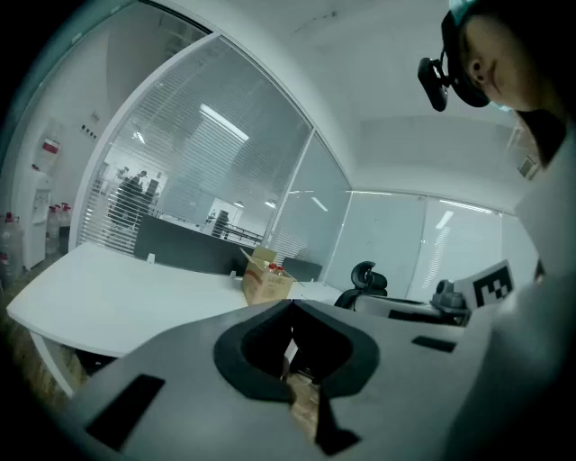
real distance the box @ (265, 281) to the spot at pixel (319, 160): 1.39 m
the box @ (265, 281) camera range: 0.64 m
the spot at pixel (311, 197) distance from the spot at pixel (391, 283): 1.46 m
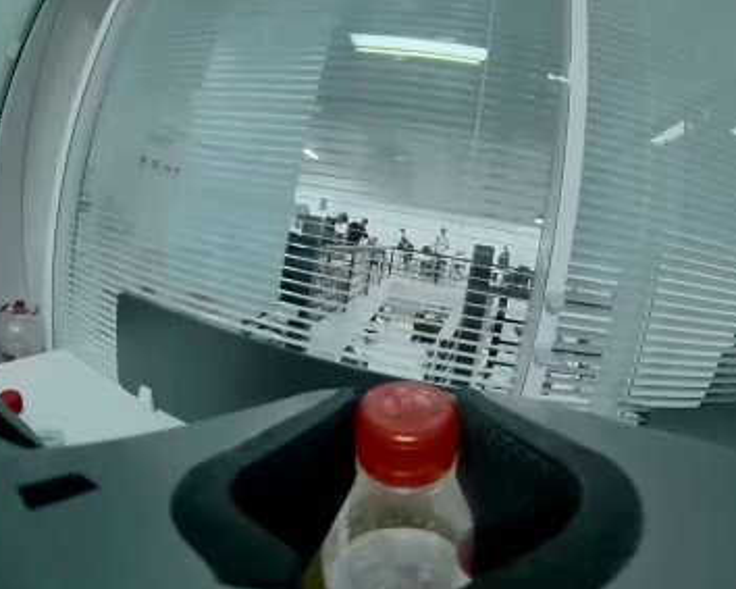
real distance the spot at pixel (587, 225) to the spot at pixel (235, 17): 0.88 m
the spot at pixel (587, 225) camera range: 0.45 m
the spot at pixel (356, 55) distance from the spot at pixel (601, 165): 0.51 m
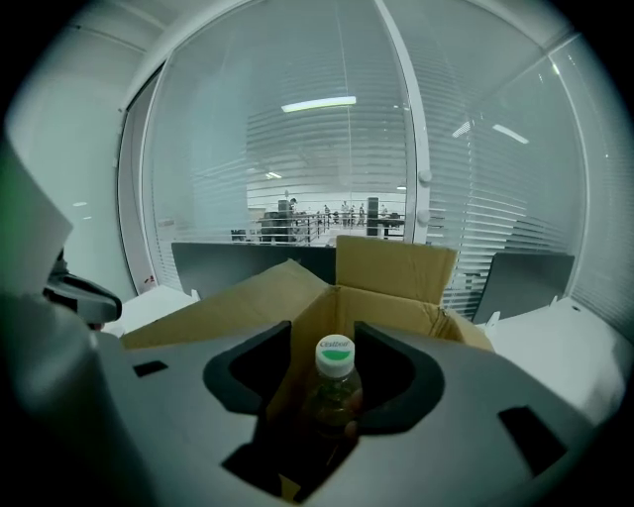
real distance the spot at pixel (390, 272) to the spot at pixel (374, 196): 0.23 m
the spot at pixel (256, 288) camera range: 0.19 m
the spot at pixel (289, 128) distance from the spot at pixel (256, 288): 0.43 m
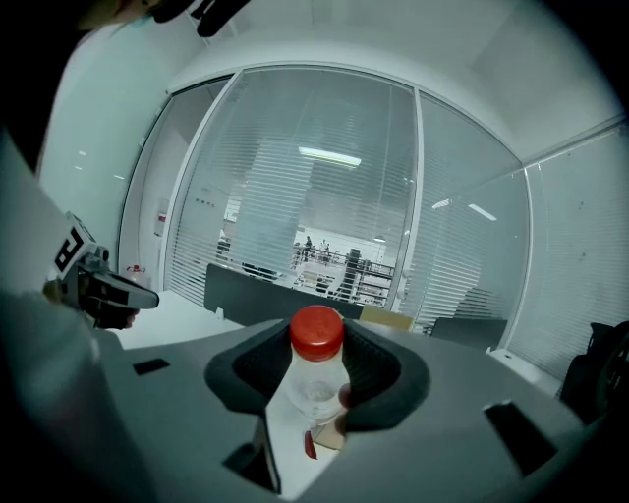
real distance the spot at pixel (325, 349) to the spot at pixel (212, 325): 0.68 m
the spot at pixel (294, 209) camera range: 0.65 m
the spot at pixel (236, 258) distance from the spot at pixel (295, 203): 0.39 m
